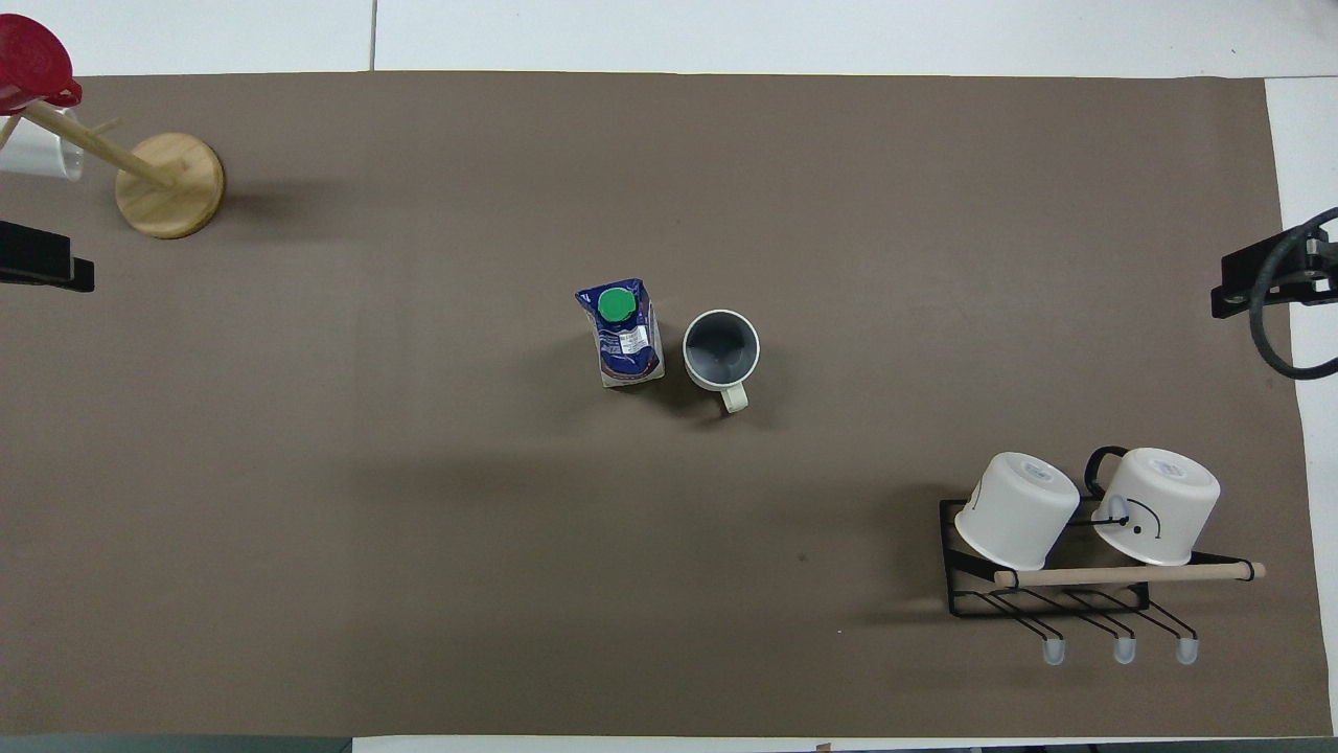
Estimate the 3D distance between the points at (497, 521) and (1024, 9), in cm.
91.9
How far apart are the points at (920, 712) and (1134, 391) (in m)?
0.453
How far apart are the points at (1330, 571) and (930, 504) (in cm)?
46.8
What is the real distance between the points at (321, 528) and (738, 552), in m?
0.487
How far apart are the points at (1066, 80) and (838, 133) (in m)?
0.297
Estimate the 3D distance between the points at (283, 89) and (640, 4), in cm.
46.1
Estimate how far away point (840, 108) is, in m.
0.891
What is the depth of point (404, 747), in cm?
81.2
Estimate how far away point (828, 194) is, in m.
0.881
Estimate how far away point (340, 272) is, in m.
0.872
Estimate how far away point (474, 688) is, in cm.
81.6
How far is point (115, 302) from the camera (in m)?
0.876
